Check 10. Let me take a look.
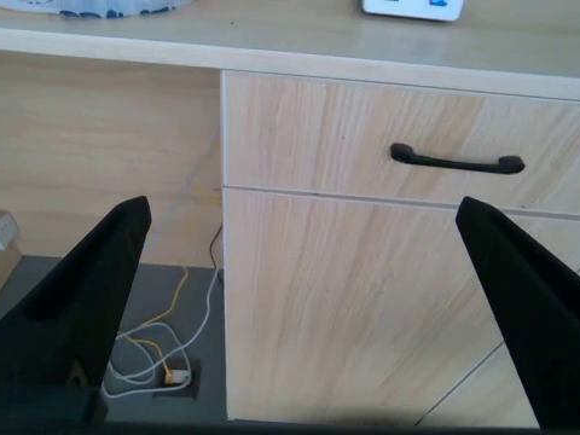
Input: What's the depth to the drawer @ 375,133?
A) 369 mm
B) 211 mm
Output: A
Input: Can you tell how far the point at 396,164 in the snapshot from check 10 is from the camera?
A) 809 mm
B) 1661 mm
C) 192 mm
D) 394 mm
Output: D
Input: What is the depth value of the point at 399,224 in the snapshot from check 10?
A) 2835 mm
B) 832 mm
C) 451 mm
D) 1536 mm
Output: C
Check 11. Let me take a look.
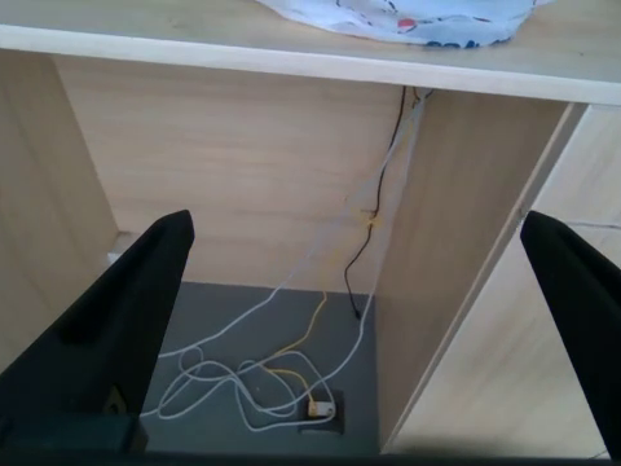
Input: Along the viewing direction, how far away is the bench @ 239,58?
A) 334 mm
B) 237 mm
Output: A
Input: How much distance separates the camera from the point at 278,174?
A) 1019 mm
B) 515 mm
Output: A
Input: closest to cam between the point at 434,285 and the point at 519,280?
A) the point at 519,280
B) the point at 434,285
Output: A
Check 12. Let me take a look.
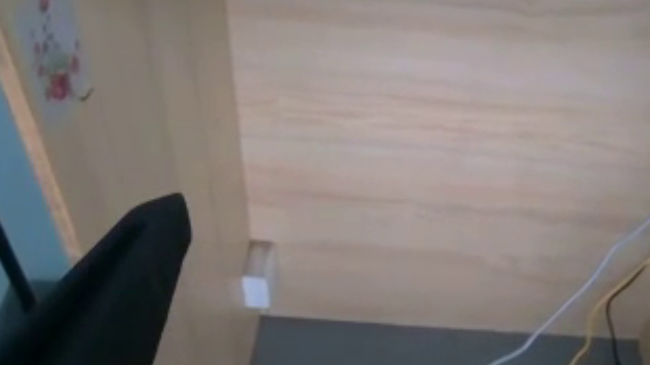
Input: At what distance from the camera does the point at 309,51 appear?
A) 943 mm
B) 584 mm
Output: A
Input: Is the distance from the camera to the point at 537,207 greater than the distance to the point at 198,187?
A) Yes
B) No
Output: A
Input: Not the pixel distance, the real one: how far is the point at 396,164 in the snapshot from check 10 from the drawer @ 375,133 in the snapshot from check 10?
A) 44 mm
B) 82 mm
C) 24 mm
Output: A
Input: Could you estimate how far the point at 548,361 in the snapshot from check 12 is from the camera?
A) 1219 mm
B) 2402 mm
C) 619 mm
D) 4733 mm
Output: A
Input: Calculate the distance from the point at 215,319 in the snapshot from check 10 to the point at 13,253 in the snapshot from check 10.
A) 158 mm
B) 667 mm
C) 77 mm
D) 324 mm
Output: B
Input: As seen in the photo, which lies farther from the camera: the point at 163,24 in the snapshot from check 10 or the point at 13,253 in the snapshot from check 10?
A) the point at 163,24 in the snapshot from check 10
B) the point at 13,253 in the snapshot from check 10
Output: B
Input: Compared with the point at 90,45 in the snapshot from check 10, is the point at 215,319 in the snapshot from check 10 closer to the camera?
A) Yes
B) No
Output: B
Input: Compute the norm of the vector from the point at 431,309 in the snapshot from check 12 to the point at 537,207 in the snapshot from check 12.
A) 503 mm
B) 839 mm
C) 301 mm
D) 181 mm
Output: C
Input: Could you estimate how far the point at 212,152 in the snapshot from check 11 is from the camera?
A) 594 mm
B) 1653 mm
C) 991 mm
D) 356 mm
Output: C
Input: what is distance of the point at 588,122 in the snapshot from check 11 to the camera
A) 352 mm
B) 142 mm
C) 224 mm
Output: A
